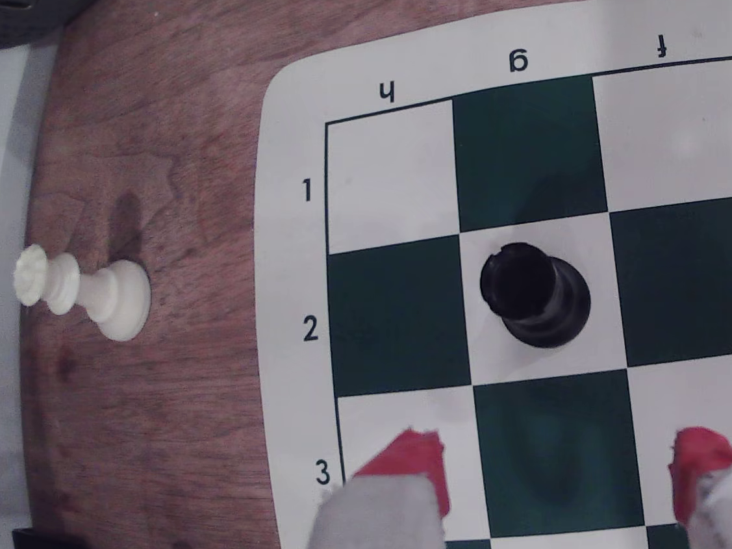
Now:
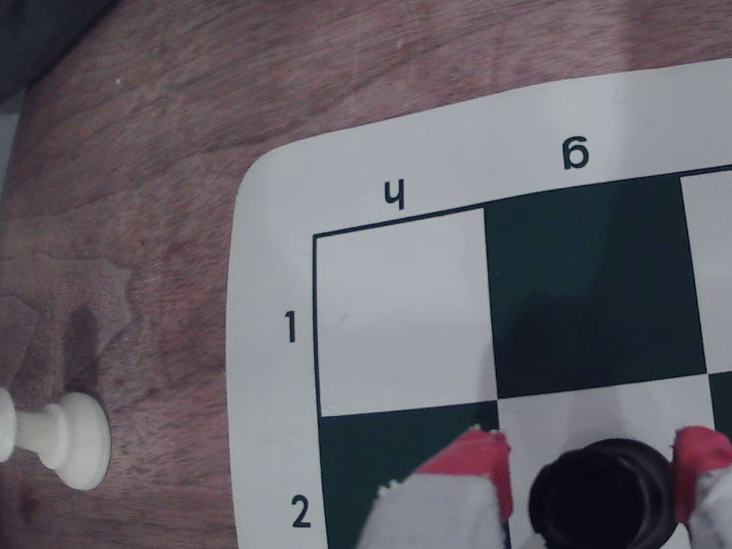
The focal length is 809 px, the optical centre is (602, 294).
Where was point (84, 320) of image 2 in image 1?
[128, 203]
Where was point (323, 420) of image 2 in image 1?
[330, 256]
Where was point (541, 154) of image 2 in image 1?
[493, 61]
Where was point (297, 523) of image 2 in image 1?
[307, 337]
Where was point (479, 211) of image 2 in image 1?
[448, 102]
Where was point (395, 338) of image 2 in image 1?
[386, 193]
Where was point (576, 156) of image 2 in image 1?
[519, 63]
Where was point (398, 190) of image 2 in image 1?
[390, 89]
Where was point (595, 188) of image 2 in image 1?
[531, 85]
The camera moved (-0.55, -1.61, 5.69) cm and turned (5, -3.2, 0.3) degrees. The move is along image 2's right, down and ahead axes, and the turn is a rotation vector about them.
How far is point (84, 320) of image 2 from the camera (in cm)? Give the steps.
In image 1: (128, 203)
Lens distortion: too large to triangulate
Estimated depth ≈ 16.3 cm
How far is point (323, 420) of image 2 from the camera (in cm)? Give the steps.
In image 1: (330, 256)
Lens distortion: too large to triangulate
Estimated depth ≈ 14.5 cm
